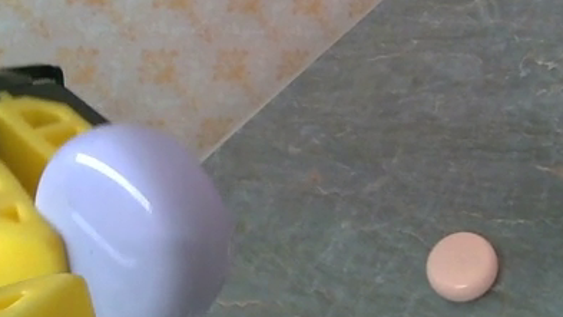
If every pixel's x is replaced by the image width minus x, which side of the lilac earbud at (136, 210) does the pink puck at (464, 258) land on, right or left?
left
If the pink puck at (464, 258) gets picked up only if it is not closer to the camera than the lilac earbud at (136, 210), does the pink puck at (464, 258) get picked up?
yes
To group a napkin with the pink puck at (464, 258), which side of the photo, left or right, should it be placed on?
right
A hand reaching in from which edge of the photo is more likely to knock the lilac earbud at (136, 210), right or left?
left
